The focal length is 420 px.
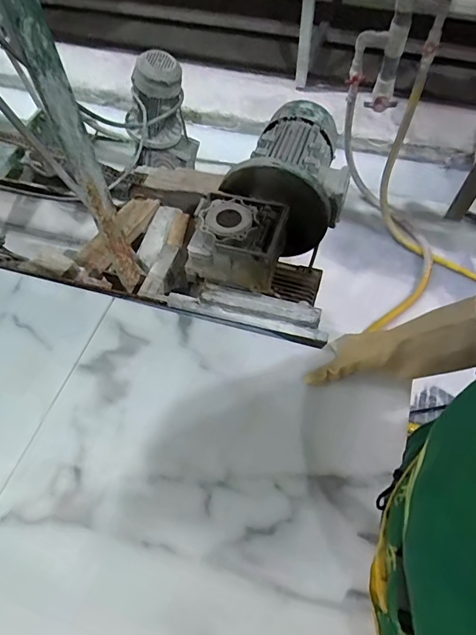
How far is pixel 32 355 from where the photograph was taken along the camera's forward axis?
0.602 metres

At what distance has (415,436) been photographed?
493mm

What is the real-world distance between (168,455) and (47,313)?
0.981ft

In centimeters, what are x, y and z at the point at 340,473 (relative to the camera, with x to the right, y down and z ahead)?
(12.3, 18.7, 50.2)

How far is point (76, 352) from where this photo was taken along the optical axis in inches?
23.81

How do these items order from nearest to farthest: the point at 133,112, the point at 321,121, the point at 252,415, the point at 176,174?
the point at 252,415 → the point at 321,121 → the point at 176,174 → the point at 133,112

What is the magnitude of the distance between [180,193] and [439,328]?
787 millimetres

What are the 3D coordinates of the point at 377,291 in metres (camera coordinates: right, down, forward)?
(0.558, -0.104, 1.683)

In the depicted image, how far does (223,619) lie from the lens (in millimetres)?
428

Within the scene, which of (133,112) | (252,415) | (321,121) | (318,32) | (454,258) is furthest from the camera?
(318,32)

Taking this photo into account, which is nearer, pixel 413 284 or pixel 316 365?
pixel 316 365

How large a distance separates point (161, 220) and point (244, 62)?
202.0 centimetres

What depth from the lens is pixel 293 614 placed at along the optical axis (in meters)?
0.428

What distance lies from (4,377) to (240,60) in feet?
8.438

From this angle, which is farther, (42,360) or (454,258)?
(454,258)

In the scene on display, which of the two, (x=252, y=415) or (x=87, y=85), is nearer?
(x=252, y=415)

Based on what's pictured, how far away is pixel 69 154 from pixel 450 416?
0.507m

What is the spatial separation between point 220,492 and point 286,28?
8.812 ft

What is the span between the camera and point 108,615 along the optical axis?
42.7cm

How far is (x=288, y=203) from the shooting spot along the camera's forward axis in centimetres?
69.0

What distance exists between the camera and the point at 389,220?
1.740m

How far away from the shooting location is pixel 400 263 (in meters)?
1.692

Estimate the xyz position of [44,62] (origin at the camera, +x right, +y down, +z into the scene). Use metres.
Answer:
(-0.205, -0.270, 0.444)
